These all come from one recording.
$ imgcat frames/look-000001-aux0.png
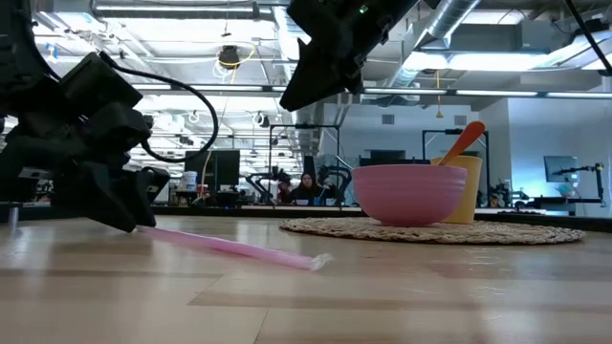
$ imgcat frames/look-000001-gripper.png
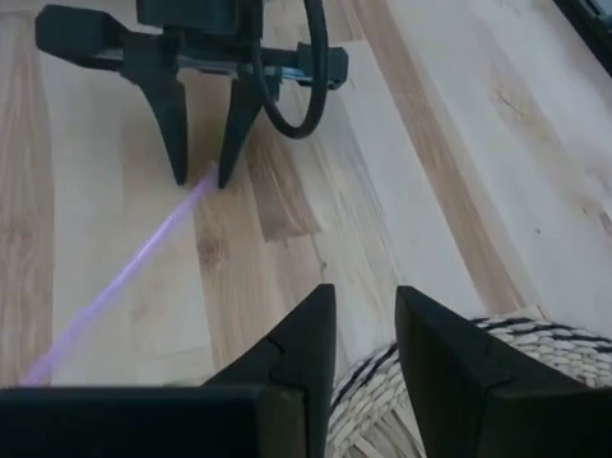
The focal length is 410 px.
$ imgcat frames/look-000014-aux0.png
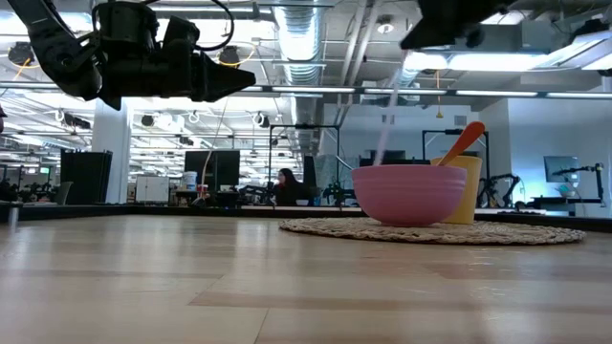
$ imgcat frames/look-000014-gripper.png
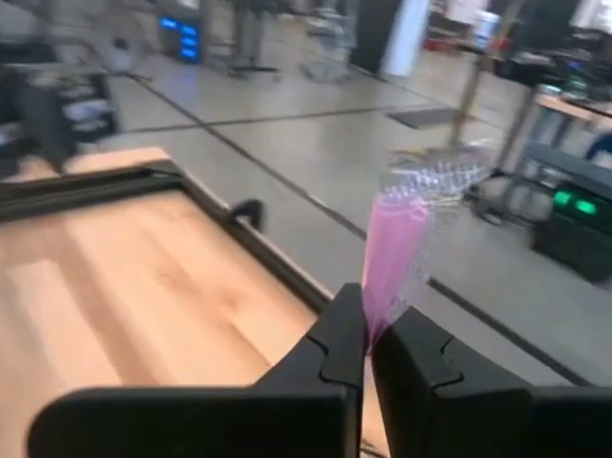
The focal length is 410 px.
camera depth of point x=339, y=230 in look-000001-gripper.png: 29.4 cm
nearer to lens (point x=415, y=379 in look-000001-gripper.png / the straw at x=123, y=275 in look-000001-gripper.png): point x=415, y=379 in look-000001-gripper.png
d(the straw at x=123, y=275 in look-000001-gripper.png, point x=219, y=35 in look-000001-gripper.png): 16.2 cm
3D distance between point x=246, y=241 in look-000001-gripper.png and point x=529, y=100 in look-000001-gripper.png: 28.4 cm
